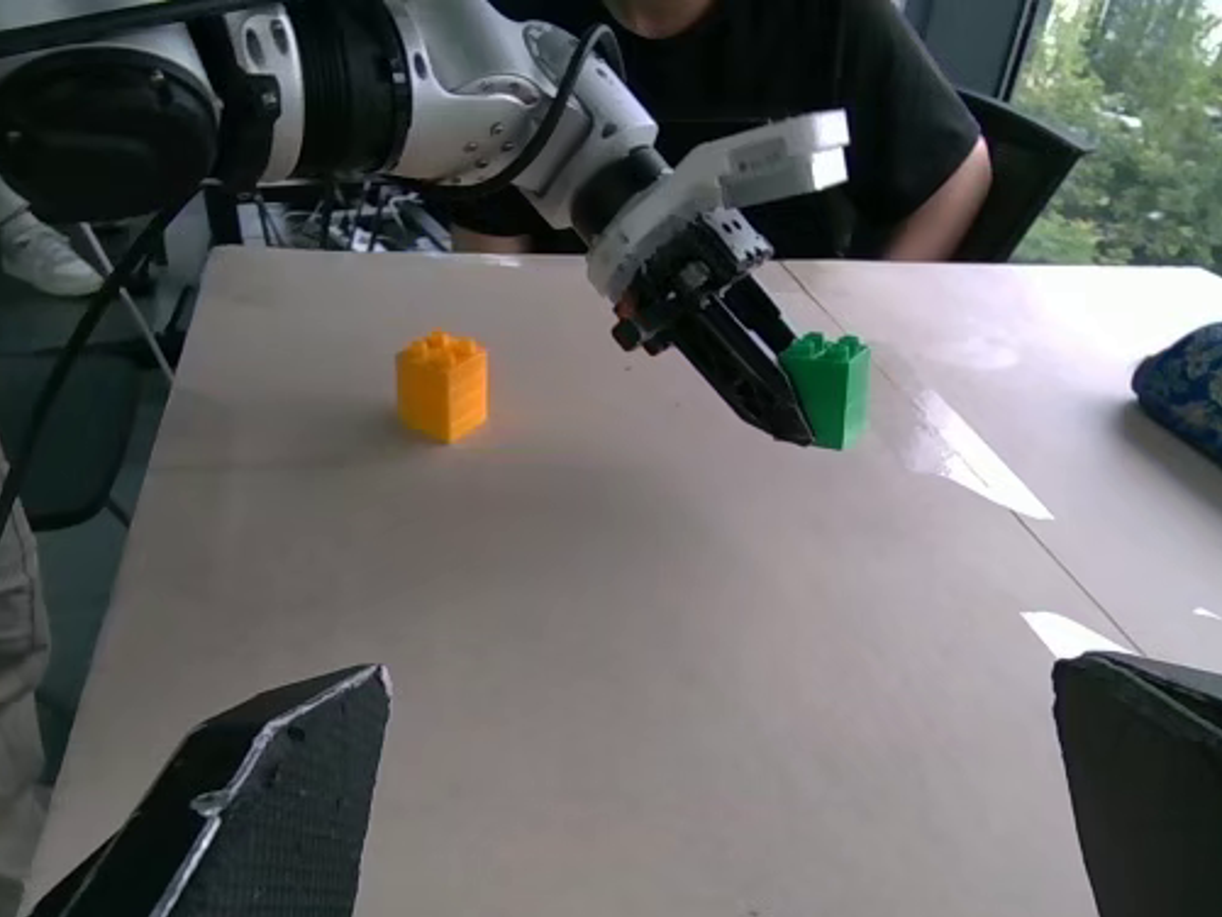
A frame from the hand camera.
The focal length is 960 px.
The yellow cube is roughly 1.6 in across.
